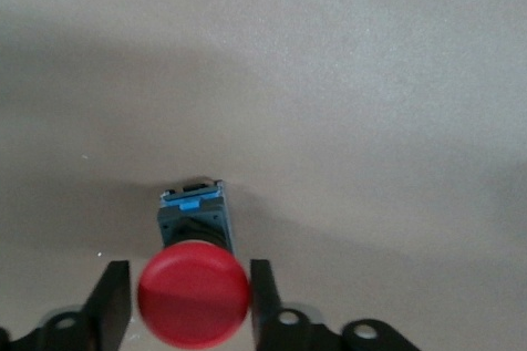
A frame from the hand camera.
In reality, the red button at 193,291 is 3.6 cm wide.
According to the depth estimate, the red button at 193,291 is 13.9 cm from the camera.
